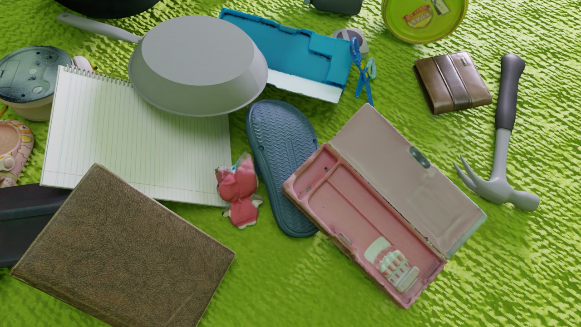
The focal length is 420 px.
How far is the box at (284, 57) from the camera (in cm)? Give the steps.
Edge pixels: (218, 17), (350, 53)
True size across the view: about 22.9 cm
Size in pixels = sqrt((350 - 218)^2 + (53 - 17)^2) = 137 px
Depth = focal length * true size / size in pixels = 420 * 22.9 / 137 = 70.2 cm
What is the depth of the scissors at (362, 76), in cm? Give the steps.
Edge pixels: (352, 37), (373, 106)
True size across the view: about 12.1 cm
Size in pixels = sqrt((373 - 352)^2 + (106 - 37)^2) = 72 px
Depth = focal length * true size / size in pixels = 420 * 12.1 / 72 = 70.6 cm
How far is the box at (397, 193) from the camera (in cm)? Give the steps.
Edge pixels: (318, 147), (443, 268)
True size across the view: about 23.7 cm
Size in pixels = sqrt((443 - 318)^2 + (268 - 147)^2) = 174 px
Depth = focal length * true size / size in pixels = 420 * 23.7 / 174 = 57.2 cm
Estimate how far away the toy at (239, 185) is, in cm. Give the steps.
Edge pixels: (238, 158), (255, 223)
True size across the view: about 9.6 cm
Size in pixels = sqrt((255 - 238)^2 + (223 - 158)^2) = 67 px
Depth = focal length * true size / size in pixels = 420 * 9.6 / 67 = 60.2 cm
